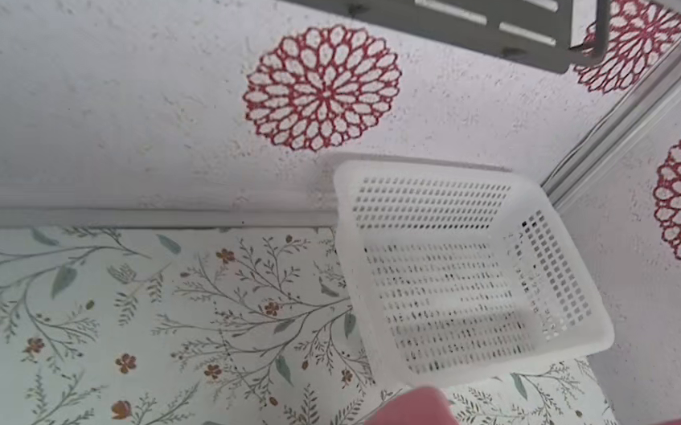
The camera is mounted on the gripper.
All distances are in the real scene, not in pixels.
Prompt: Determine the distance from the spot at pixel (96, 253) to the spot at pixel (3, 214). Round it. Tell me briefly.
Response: Straight line: 8 centimeters.

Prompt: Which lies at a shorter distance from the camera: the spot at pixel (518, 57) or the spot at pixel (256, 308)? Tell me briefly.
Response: The spot at pixel (518, 57) is nearer.

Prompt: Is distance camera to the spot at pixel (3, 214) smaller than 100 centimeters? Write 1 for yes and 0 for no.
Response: 1

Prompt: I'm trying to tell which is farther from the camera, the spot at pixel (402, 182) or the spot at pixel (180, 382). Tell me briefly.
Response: Farther: the spot at pixel (402, 182)

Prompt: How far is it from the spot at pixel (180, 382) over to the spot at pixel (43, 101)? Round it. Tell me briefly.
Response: 26 centimeters

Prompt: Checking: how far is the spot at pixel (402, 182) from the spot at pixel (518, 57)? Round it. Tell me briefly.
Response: Approximately 26 centimeters.

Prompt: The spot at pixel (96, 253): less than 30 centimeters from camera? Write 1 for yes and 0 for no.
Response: 0

